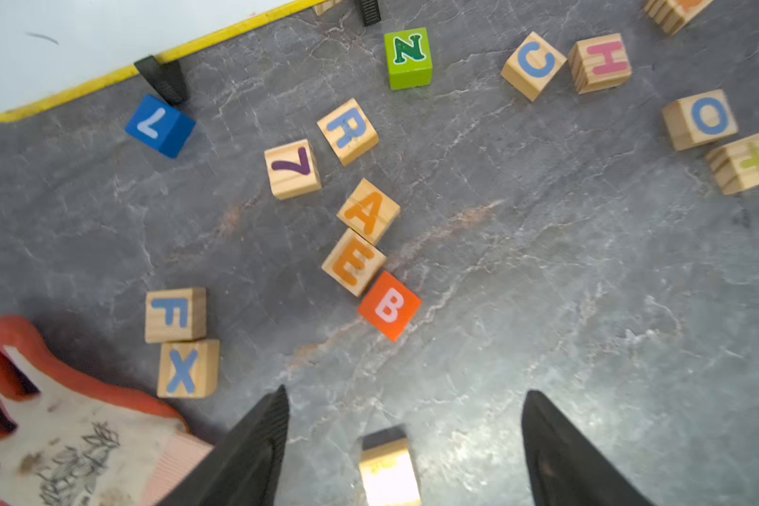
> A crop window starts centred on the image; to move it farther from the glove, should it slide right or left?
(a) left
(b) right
b
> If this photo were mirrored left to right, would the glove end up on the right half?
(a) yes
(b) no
a
